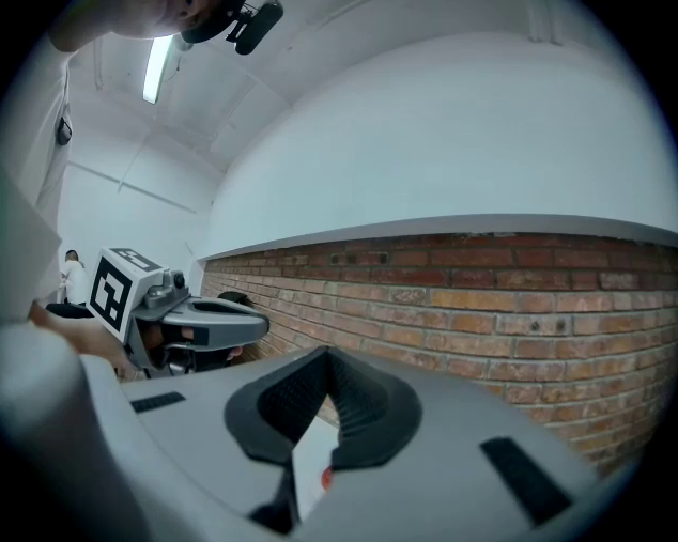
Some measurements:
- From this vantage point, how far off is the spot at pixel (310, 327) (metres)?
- 0.612 metres
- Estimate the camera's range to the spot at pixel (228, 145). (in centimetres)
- 161.6 centimetres
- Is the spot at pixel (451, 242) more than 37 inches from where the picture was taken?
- No
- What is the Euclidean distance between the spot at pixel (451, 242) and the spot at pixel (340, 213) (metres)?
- 0.333 metres
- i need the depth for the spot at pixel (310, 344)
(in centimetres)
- 59.3 centimetres
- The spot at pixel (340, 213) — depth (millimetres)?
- 465 millimetres
